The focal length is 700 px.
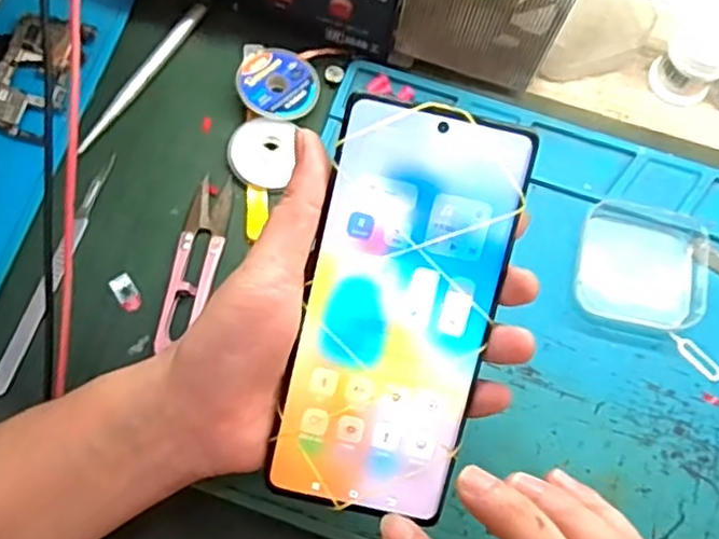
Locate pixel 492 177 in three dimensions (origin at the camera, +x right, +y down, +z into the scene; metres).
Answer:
(0.051, -0.035, 0.268)

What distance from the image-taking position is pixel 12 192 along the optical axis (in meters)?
0.369

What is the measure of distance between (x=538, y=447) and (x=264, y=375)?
14.8 cm

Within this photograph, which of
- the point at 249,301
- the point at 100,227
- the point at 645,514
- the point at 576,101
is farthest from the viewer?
the point at 576,101

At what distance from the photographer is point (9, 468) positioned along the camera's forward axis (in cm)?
27.0

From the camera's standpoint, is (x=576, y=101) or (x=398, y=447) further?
(x=576, y=101)

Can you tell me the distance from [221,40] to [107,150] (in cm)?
9.4

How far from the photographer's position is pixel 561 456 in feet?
1.110

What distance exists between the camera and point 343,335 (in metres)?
0.275

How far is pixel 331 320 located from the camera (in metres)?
0.275

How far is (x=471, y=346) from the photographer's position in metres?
0.278

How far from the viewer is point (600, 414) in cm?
34.7

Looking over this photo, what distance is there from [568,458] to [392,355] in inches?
4.76

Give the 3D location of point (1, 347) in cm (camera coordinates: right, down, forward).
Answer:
(-17.8, 3.9, 34.3)

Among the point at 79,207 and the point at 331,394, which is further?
the point at 79,207

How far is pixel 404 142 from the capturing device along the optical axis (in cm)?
26.5

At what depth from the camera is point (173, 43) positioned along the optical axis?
0.402m

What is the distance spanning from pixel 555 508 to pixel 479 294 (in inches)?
3.22

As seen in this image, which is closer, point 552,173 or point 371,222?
point 371,222

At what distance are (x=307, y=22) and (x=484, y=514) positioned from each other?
27.3 cm

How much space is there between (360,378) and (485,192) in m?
0.088

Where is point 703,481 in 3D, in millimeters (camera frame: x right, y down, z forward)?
(164, 101, 338)

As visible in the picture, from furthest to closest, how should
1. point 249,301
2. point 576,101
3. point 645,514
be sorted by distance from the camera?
point 576,101 > point 645,514 > point 249,301
